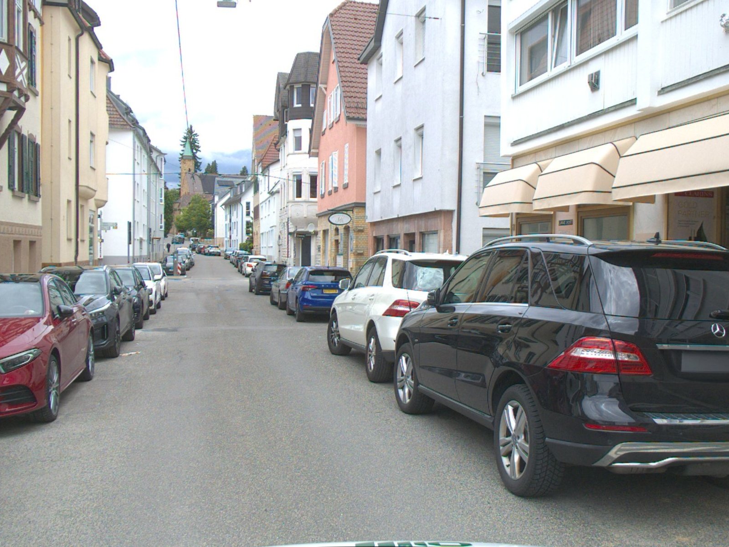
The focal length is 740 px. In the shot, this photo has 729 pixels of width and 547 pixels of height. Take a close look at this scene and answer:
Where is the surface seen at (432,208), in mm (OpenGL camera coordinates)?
(1884, 1700, -20233)

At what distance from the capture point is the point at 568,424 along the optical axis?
4.45m

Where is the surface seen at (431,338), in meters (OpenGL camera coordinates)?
(0.64, -0.59, -7.08)

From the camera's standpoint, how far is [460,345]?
639 cm

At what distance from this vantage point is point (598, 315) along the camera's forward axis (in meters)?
4.41

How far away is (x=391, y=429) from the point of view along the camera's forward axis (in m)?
7.12

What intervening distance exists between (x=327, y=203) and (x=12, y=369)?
1259 inches

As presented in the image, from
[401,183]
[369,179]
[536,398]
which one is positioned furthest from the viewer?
[369,179]

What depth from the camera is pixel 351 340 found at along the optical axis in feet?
38.2

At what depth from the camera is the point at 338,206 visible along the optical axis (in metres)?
35.4

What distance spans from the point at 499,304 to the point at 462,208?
1380 cm

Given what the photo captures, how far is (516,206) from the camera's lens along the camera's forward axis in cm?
1275

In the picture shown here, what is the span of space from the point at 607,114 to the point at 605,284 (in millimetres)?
7315

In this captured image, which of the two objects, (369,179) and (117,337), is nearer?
(117,337)

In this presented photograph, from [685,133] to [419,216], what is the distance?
13479 mm

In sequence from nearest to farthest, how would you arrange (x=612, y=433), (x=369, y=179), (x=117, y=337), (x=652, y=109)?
1. (x=612, y=433)
2. (x=652, y=109)
3. (x=117, y=337)
4. (x=369, y=179)

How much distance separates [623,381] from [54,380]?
5622mm

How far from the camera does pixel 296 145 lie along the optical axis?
181 ft

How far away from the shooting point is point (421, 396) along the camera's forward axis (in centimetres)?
762

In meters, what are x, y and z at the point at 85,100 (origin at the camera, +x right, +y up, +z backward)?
(-11.50, 6.79, -30.50)

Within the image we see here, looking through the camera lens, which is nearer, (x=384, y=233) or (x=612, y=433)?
(x=612, y=433)

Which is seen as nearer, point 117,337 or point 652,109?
point 652,109

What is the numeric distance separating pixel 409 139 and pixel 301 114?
3184 cm
